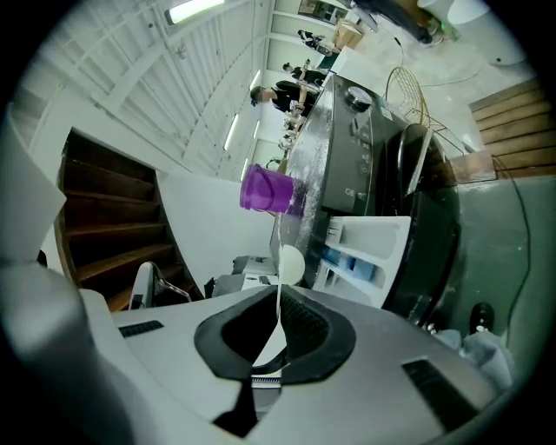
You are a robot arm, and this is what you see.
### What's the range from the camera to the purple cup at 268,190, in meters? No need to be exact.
~0.41 m

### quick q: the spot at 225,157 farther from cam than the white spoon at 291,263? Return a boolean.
true

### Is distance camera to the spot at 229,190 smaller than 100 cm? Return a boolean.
false

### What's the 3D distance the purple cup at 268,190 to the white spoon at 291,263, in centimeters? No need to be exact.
~32 cm

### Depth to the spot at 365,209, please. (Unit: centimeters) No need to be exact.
~22 cm

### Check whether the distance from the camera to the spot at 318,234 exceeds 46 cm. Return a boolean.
false

